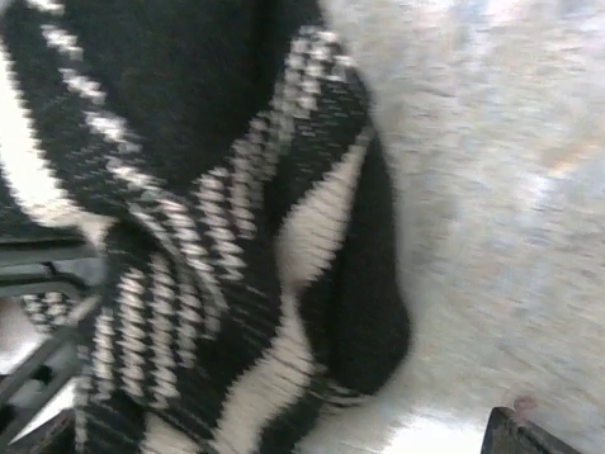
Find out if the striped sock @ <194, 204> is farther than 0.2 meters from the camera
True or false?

false

